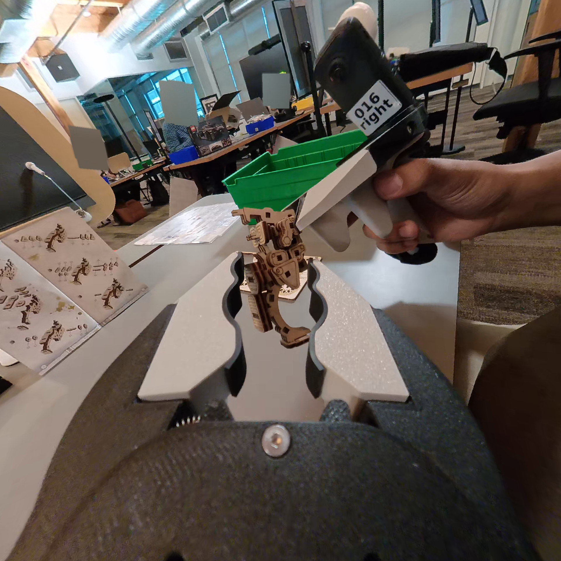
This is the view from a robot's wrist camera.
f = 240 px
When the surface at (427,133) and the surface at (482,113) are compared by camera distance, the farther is the surface at (482,113).
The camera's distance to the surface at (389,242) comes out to 21.1 cm.
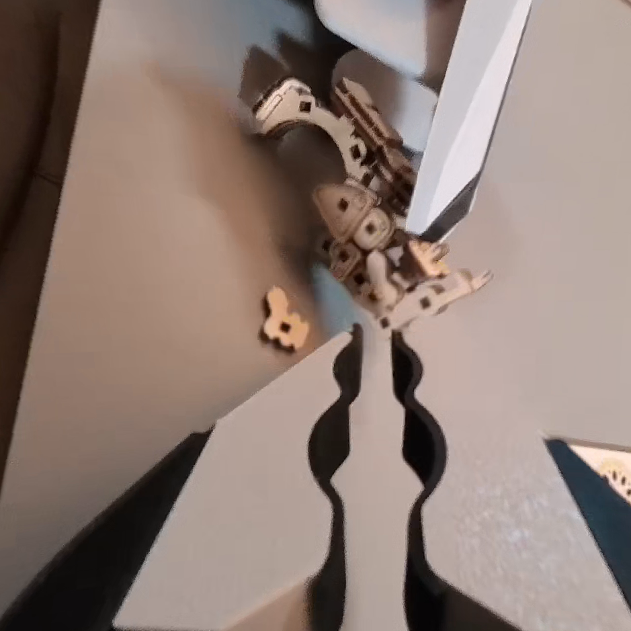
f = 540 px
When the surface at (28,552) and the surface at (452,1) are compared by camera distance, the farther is the surface at (452,1).
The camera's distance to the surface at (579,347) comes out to 23.0 cm.
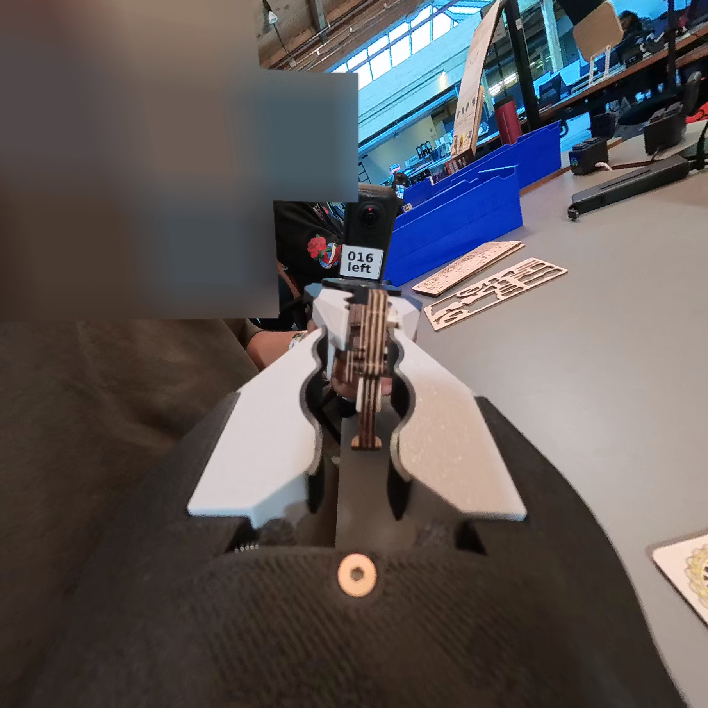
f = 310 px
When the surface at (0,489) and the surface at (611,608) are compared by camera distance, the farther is the surface at (0,489).
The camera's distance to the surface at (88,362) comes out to 21.0 cm.
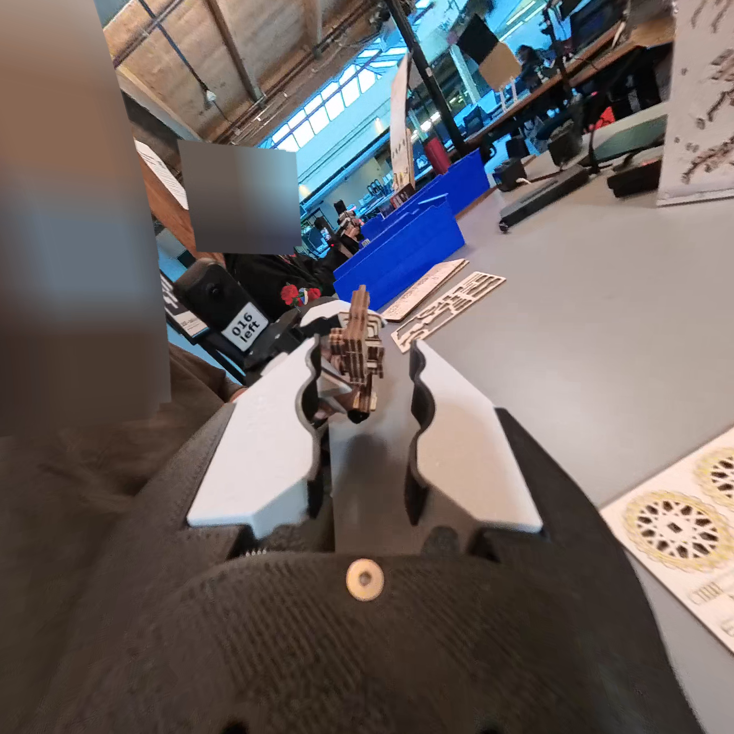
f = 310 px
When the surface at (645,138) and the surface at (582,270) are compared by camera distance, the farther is the surface at (645,138).
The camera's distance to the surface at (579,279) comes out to 30.6 cm.
